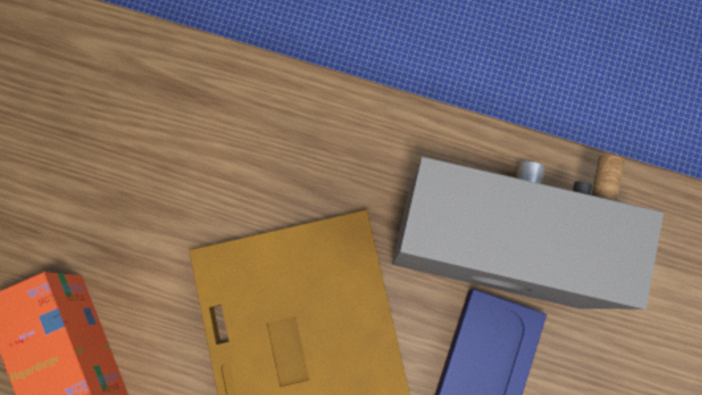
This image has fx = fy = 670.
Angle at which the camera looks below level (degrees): 81 degrees
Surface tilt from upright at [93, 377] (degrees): 0 degrees
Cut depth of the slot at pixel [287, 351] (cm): 0.4 centimetres
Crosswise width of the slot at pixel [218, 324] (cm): 0.9 centimetres
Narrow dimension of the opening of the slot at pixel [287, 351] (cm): 2.1 centimetres
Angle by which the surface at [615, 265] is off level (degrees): 0 degrees
